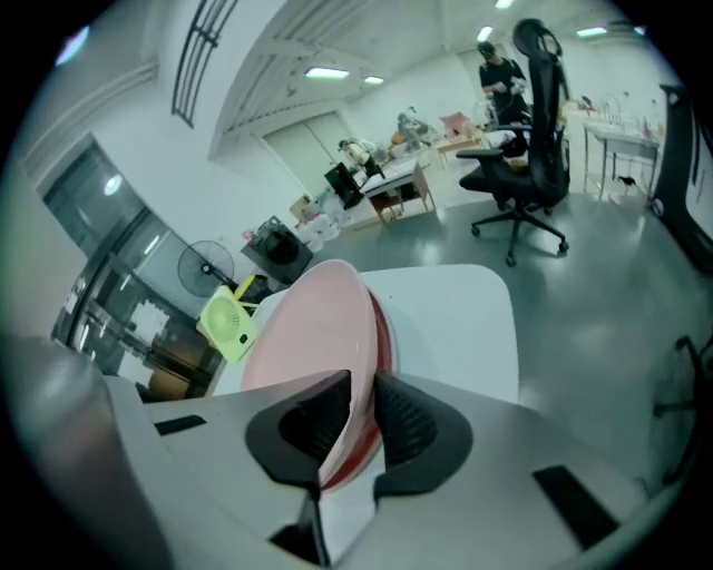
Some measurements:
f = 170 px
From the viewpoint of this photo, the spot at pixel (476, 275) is 0.19 meters away.
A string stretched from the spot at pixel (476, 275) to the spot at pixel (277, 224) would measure 2.90 meters.
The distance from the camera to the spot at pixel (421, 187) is 1.67 meters.
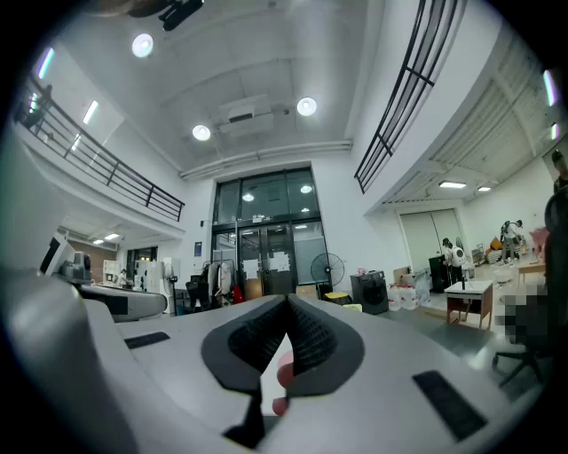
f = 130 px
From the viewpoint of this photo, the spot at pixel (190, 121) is 3.35 meters away.
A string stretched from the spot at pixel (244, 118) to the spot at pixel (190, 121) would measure 2.33 meters.
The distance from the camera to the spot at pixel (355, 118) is 3.49 meters.
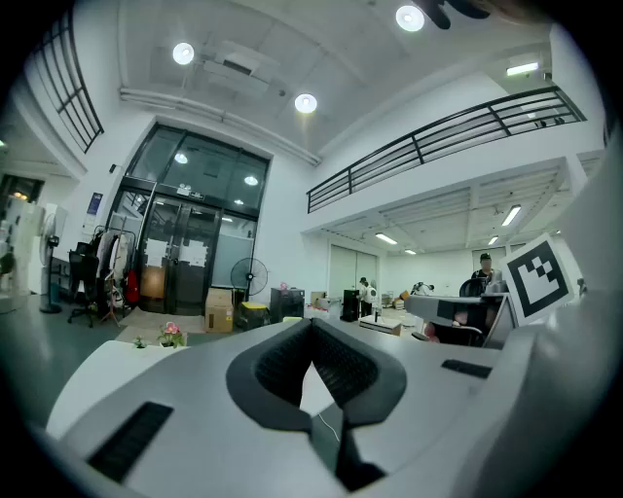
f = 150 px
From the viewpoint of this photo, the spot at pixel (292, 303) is 3.33 meters away.
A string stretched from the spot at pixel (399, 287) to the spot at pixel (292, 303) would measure 6.69 meters.
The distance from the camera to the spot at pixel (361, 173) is 3.38 meters.
